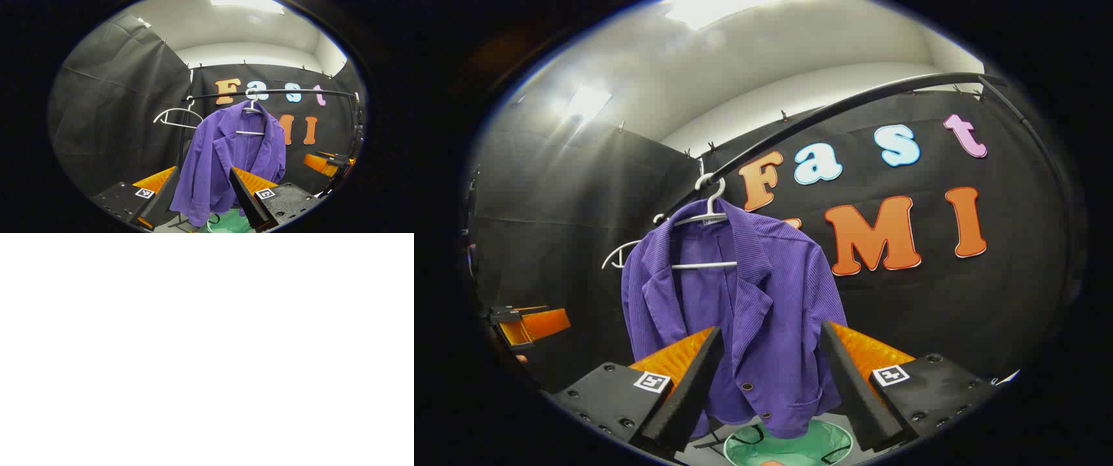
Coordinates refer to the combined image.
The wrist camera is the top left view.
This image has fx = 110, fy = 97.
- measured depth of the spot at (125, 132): 431 millimetres.
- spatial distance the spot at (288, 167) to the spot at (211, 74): 1202 millimetres.
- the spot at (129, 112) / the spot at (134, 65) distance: 322 millimetres.
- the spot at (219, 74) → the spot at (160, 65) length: 581 millimetres.
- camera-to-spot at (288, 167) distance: 547 millimetres.
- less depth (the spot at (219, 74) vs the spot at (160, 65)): The spot at (160, 65).
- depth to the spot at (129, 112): 463 millimetres.
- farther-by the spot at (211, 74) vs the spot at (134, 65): 577 millimetres.
